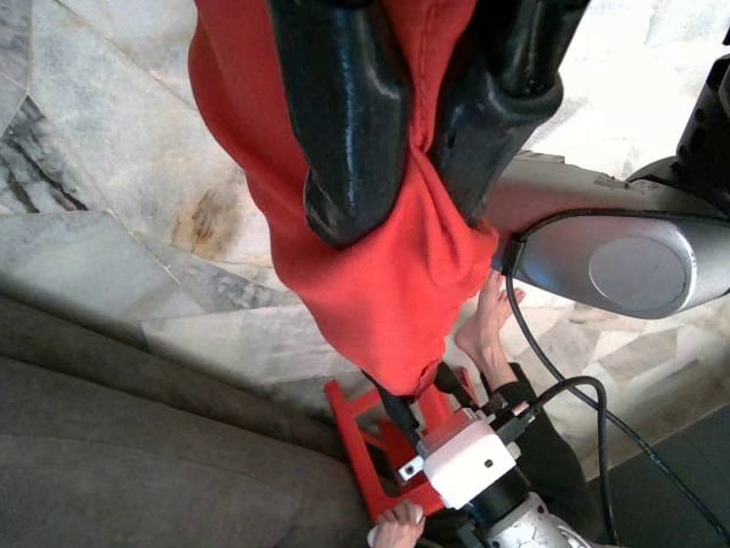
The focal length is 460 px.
- Say which is nearer to the lens: the spot at [506, 249] or the spot at [626, 138].
- The spot at [506, 249]
- Say which is nearer to the lens: the spot at [78, 514] or the spot at [250, 362].
- The spot at [78, 514]
- Say which is nearer to the lens: the spot at [172, 454] or the spot at [406, 268].
- The spot at [406, 268]
- Quick one: depth of the spot at [706, 263], in meters?
- ~0.242 meters
